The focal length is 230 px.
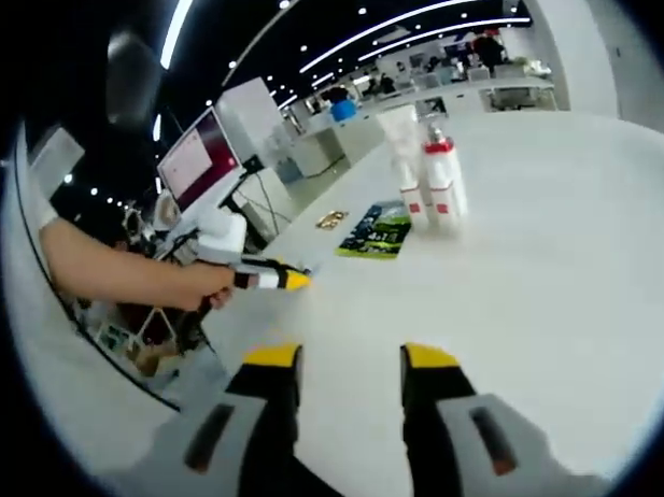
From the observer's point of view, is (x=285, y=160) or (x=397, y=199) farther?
(x=285, y=160)

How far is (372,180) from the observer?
58.7 centimetres

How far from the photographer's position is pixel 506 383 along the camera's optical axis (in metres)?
0.127

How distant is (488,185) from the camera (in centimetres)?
33.5

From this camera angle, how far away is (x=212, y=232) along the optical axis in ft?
0.859

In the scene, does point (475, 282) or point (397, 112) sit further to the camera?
point (397, 112)

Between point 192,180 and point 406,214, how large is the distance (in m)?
0.696

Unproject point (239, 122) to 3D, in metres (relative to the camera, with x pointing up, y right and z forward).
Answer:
(2.642, -2.002, 3.928)

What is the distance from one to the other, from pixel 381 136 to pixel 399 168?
2.873 metres

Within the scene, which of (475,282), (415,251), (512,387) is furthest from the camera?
(415,251)

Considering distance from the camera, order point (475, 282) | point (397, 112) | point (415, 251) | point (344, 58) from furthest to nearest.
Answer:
1. point (344, 58)
2. point (415, 251)
3. point (397, 112)
4. point (475, 282)

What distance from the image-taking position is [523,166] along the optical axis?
318 millimetres

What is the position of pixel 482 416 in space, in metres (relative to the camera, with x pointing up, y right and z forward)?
(-0.052, 0.045, 0.042)

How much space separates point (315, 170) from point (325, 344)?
4.116 metres

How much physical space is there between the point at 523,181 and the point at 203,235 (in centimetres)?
53.1

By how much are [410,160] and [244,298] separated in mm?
403

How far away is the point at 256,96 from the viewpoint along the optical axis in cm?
397.7

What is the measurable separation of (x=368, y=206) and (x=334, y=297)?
0.242 m

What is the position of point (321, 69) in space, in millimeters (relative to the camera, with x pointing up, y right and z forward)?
(4751, -389, 4592)

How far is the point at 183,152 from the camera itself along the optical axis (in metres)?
0.603

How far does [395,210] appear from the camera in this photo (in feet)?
1.366

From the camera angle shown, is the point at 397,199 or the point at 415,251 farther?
the point at 397,199

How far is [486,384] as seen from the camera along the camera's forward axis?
13.8 centimetres
